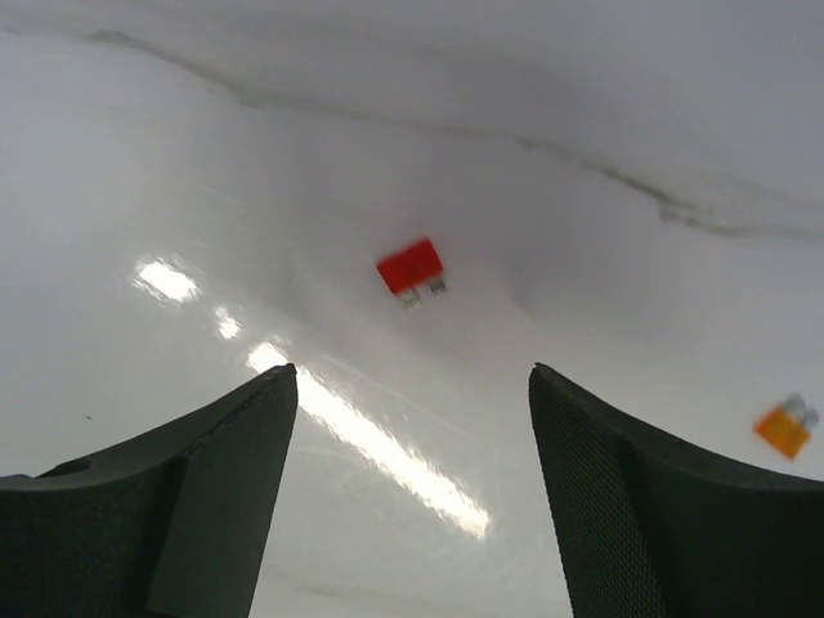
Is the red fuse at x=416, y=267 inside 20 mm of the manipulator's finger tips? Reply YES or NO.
NO

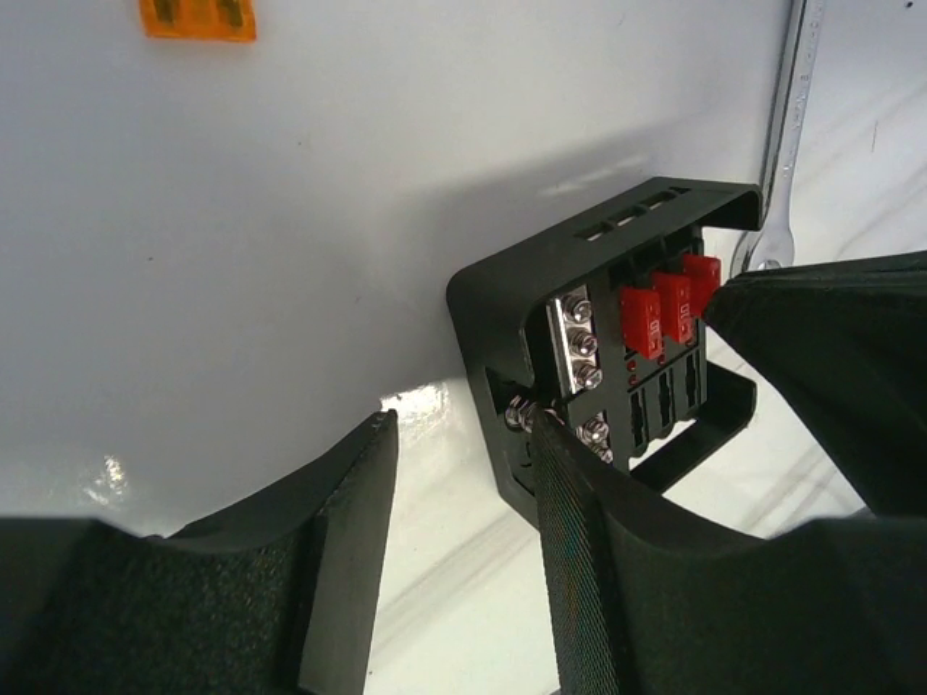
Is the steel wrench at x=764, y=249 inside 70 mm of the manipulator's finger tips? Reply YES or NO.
NO

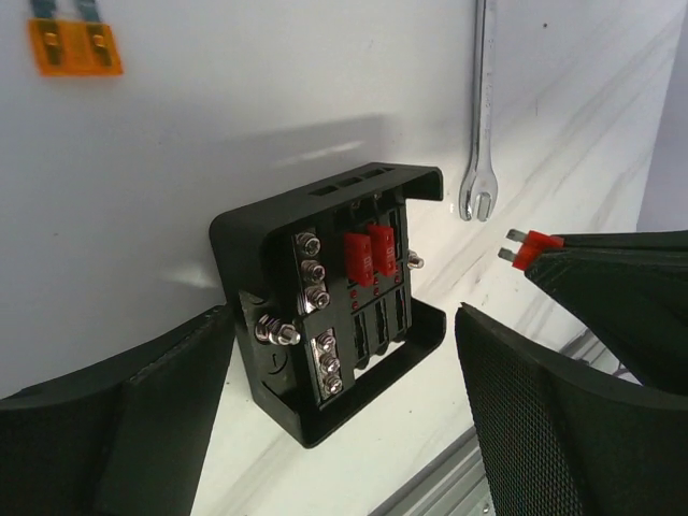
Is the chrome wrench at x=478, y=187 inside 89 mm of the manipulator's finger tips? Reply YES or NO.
NO

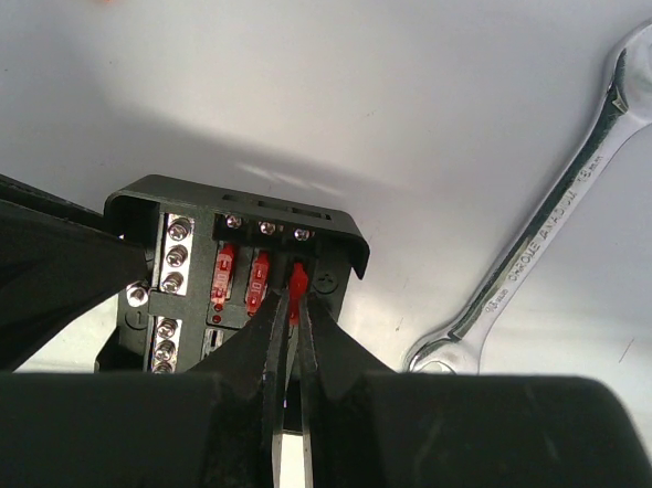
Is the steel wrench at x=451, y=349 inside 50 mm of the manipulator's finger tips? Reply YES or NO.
NO

